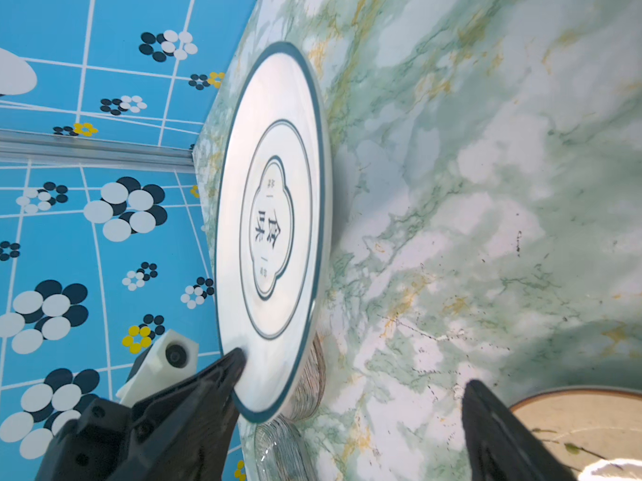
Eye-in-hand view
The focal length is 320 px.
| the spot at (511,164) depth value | 18.9 cm |
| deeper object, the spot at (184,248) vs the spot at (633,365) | the spot at (184,248) |
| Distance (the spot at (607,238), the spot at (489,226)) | 6.1 cm |
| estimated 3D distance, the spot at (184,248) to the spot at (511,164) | 68.0 cm |
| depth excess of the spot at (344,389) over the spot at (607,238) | 18.3 cm |
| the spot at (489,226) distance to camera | 20.3 cm |
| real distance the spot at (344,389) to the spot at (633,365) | 24.3 cm |
